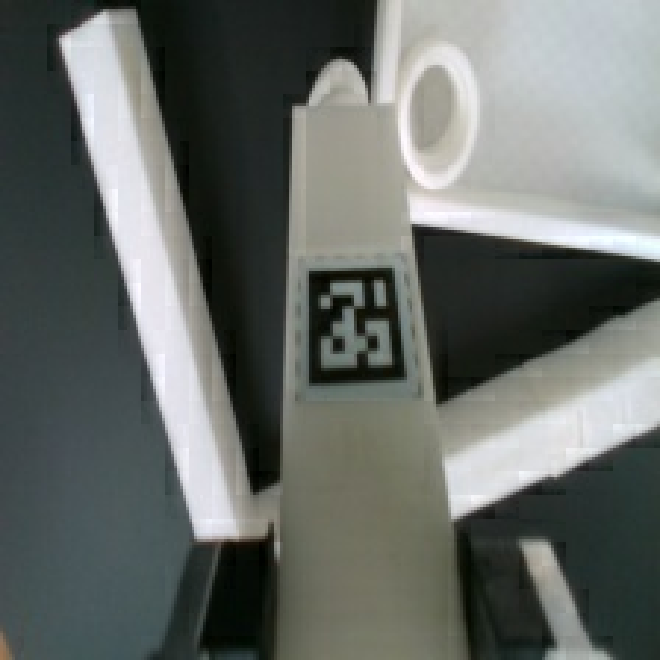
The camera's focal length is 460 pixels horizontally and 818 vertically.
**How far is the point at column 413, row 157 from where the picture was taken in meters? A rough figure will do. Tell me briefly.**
Maybe 0.20 m.

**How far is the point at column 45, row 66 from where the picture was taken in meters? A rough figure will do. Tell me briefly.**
Maybe 0.21 m.

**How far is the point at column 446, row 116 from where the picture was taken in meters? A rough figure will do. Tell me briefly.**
Maybe 0.21 m.

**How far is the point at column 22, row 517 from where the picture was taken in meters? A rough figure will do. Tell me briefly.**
Maybe 0.26 m.

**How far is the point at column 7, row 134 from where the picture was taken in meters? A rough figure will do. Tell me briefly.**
Maybe 0.22 m.

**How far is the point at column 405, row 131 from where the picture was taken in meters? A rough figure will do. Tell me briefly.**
Maybe 0.19 m.

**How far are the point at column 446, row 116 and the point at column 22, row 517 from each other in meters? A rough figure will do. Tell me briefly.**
~0.26 m

